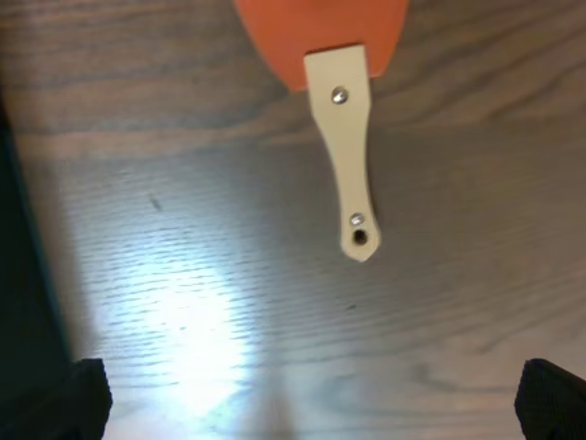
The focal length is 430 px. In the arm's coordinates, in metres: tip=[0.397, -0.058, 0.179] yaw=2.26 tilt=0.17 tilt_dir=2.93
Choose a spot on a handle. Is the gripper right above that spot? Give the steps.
Handle: pixel (335, 66)
Spot straight below the gripper: (271, 197)
Error right in the image ≈ 0.036 m
Error up in the image ≈ 0.077 m
Image right, in the arm's axes = (cos(yaw), sin(yaw)) = (cos(2.26), sin(2.26)) = (-0.636, 0.772)
Image up, in the arm's axes = (-sin(yaw), cos(yaw)) = (-0.772, -0.636)
Move = error right × image right + error up × image up = 0.036 × (-0.636, 0.772) + 0.077 × (-0.772, -0.636) = (-0.082, -0.021) m
New position = tip + move = (0.397, -0.058) + (-0.082, -0.021) = (0.315, -0.079) m
Distance to move = √((-0.082)² + (-0.021)²) = 0.085 m
Lined up (within 0.02 m)? 0.085 ≥ 0.02, so no
